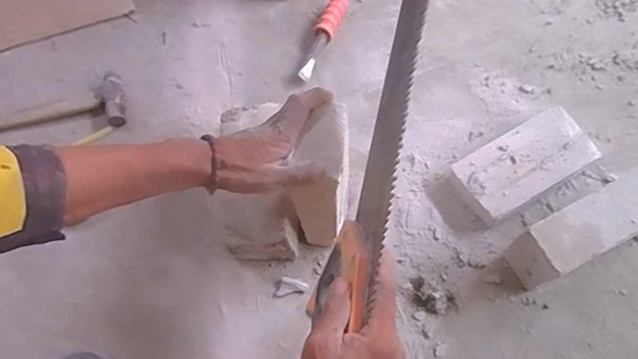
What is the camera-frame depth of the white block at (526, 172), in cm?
65.2
